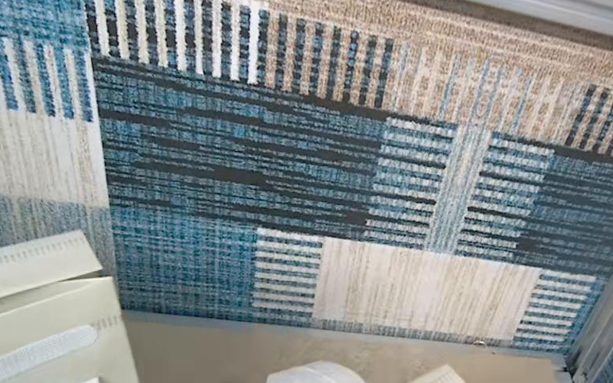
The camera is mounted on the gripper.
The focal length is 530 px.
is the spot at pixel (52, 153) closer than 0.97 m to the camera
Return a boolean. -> true
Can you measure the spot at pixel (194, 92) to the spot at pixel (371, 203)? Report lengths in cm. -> 19 cm
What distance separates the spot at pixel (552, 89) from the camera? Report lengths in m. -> 0.48 m
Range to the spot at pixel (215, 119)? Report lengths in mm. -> 532 mm
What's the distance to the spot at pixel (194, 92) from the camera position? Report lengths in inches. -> 21 in
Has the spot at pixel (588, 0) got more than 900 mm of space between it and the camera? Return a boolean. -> false
